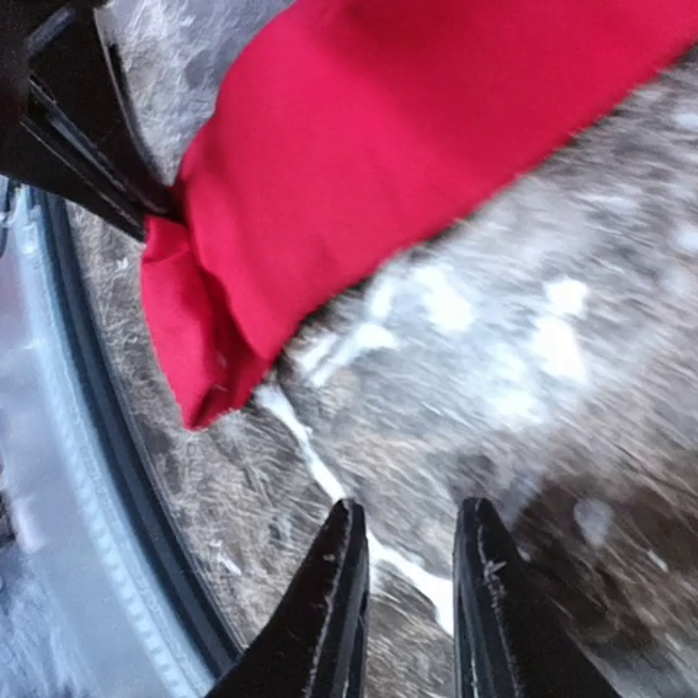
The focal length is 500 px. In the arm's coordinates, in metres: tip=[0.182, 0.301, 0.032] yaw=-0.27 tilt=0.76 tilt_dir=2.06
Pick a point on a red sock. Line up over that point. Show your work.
Red sock: pixel (370, 119)
Where the gripper would land: (479, 485)
Offset right in the picture ~ -0.019 m
Offset up in the picture ~ 0.076 m
Picture right, in the arm's axes = (cos(yaw), sin(yaw)) = (cos(-0.27), sin(-0.27)) = (0.964, -0.267)
Picture up, in the arm's axes = (-sin(yaw), cos(yaw)) = (0.267, 0.964)
Move = offset right * picture right + offset up * picture up = -0.019 * (0.964, -0.267) + 0.076 * (0.267, 0.964) = (0.002, 0.078) m
New position = tip + move = (0.182, 0.301) + (0.002, 0.078) = (0.184, 0.379) m
Length of the move = sqrt(0.002**2 + 0.078**2) = 0.078 m
Lined up already (within 0.02 m)? 0.078 >= 0.02, so no
